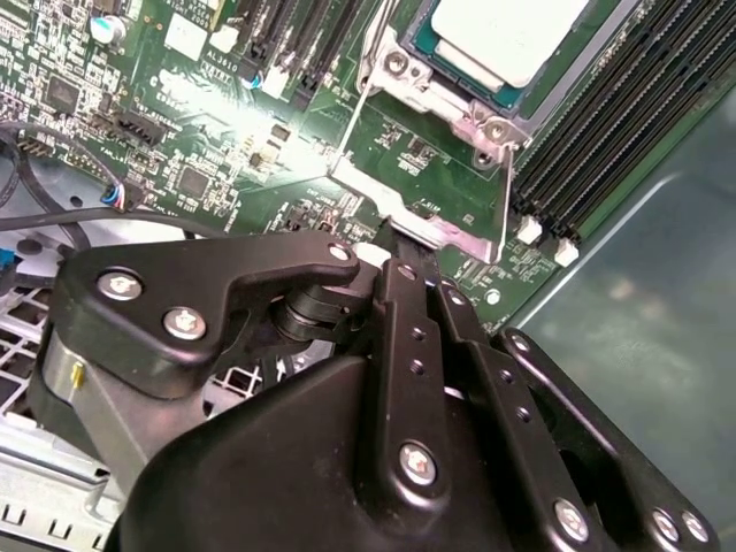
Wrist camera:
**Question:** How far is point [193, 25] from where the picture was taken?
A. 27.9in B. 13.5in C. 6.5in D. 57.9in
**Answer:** C

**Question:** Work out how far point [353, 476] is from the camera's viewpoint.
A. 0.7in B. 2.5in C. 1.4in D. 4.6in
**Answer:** B

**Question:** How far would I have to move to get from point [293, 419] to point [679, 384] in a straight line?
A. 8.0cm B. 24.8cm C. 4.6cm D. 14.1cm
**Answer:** B

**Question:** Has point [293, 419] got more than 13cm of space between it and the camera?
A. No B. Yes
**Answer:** A

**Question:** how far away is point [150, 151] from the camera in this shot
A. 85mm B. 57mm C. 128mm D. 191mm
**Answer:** D

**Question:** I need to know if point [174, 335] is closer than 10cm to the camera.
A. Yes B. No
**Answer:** A

